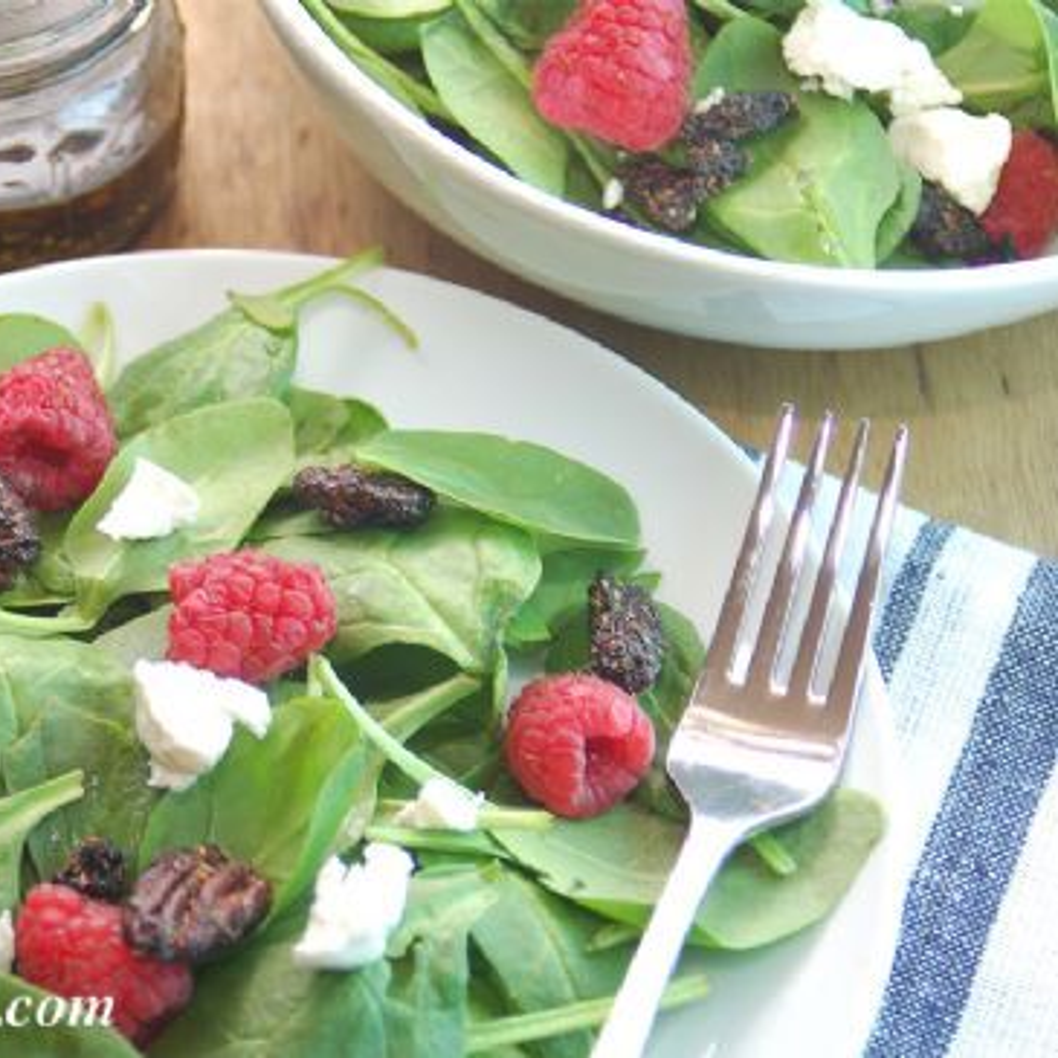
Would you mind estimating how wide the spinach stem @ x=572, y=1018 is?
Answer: 0.3 centimetres
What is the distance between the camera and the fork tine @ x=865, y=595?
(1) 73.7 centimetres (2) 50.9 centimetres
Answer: (2)
